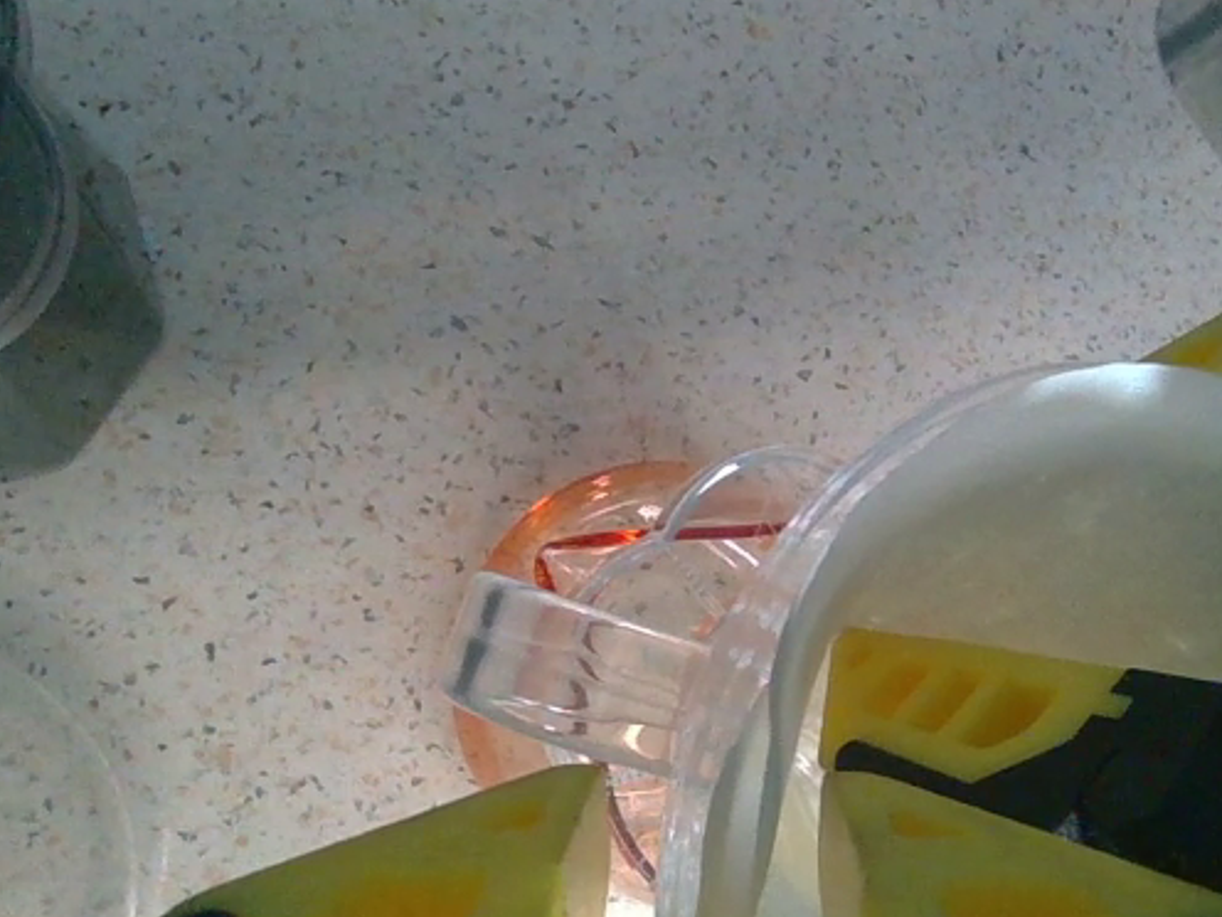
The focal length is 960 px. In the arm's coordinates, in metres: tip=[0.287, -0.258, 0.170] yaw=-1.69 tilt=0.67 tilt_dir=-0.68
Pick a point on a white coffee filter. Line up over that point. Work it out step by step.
White coffee filter: pixel (1119, 521)
Spot straight below the gripper: (472, 652)
Error right in the picture ≈ 0.059 m
Error up in the picture ≈ 0.030 m
Picture right, in the arm's axes = (cos(yaw), sin(yaw)) = (cos(-1.69), sin(-1.69)) = (-0.119, -0.993)
Picture up, in the arm's axes = (-sin(yaw), cos(yaw)) = (0.993, -0.119)
Move = error right × picture right + error up × picture up = 0.059 × (-0.119, -0.993) + 0.030 × (0.993, -0.119) = (0.023, -0.062) m
New position = tip + move = (0.287, -0.258) + (0.023, -0.062) = (0.310, -0.320) m
Distance to move = √(0.023² + (-0.062)²) = 0.066 m
Lined up already (within 0.02 m)? 0.066 ≥ 0.02, so no
